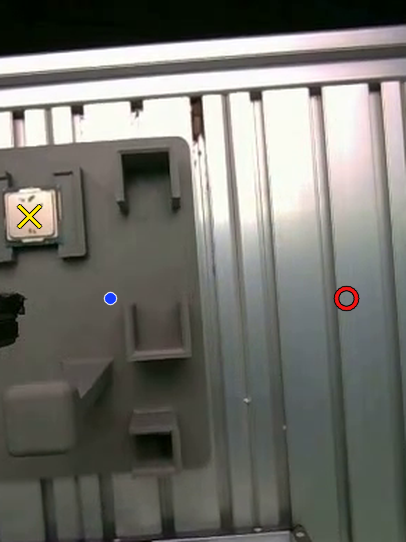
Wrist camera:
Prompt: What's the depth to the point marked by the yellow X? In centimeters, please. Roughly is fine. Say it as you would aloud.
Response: thirty-five centimetres

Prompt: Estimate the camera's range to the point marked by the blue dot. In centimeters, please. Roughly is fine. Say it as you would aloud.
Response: thirty-six centimetres

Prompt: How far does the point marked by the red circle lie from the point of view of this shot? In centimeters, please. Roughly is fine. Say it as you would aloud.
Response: thirty-seven centimetres

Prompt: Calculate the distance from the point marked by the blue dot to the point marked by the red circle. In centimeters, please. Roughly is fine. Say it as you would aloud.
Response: sixteen centimetres

